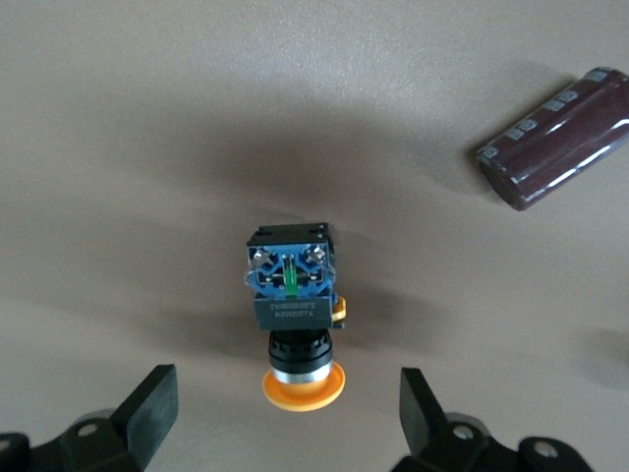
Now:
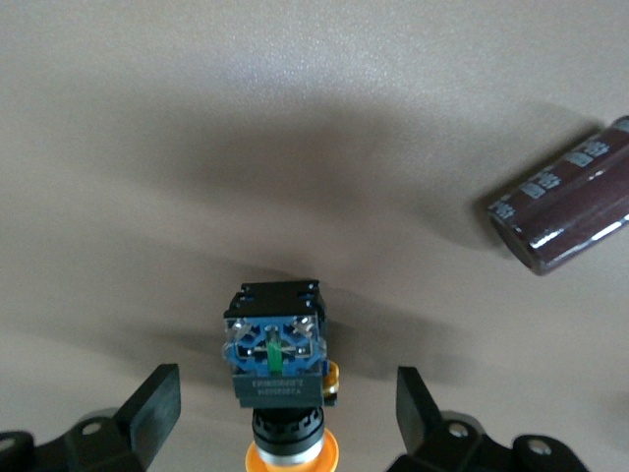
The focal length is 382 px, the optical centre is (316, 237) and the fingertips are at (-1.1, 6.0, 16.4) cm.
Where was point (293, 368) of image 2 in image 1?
[306, 292]
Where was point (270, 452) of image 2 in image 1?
[285, 371]
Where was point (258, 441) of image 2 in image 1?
[274, 362]
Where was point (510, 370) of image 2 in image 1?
[497, 308]
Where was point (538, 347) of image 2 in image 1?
[522, 285]
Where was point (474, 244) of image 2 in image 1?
[465, 189]
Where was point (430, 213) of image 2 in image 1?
[427, 161]
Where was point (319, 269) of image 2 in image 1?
[328, 214]
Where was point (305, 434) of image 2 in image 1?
[315, 354]
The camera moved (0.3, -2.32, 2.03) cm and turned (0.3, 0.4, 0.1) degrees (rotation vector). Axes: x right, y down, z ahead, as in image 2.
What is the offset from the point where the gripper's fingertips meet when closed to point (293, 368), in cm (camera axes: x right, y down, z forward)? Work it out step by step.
Match in image 1: (306, 292)
Lens distortion: small
Without the rotation = (306, 292) rotated by (-0.3, -0.4, -0.1) degrees = (303, 294)
Shift in y = 294 - 368 = -74 px
Pixels from centre = 294 - 237 = 57 px
Depth = (focal length * move down - pixels from centre * move ahead) / shift = (382 * (-2.32) - 57 * 2.03) / (-74) = (-886.24 - 115.71) / (-74) = -1001.95 / (-74) = 13.5 cm
Right of the camera = (x - centre x) * depth / focal length = (293 - 316) * 13.5 / 382 = -0.8 cm
Down from the camera = (y - centre y) * depth / focal length = (368 - 237) * 13.5 / 382 = 4.6 cm
Offset = (right, down, depth) - fingertips = (-0.8, 4.6, 13.5) - (-1.1, 6.0, 16.4) = (0.3, -1.4, -2.9) cm
Between the fingers? maybe
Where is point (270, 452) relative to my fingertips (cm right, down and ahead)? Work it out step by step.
Match in image 1: (285, 371)
Lens distortion: small
Without the rotation = (285, 371) rotated by (-0.3, -0.4, -0.1) degrees = (282, 373)
Shift in y = 373 - 452 = -79 px
Pixels from centre = 373 - 237 = 136 px
Depth = (focal length * move down - pixels from centre * move ahead) / shift = (382 * (-2.32) - 136 * 2.03) / (-79) = (-886.24 - 276.08) / (-79) = -1162.32 / (-79) = 14.7 cm
Right of the camera = (x - centre x) * depth / focal length = (270 - 316) * 14.7 / 382 = -1.8 cm
Down from the camera = (y - centre y) * depth / focal length = (452 - 237) * 14.7 / 382 = 8.3 cm
Offset = (right, down, depth) - fingertips = (-1.8, 8.3, 14.7) - (-1.1, 6.0, 16.4) = (-0.7, 2.3, -1.7) cm
Between the fingers? no
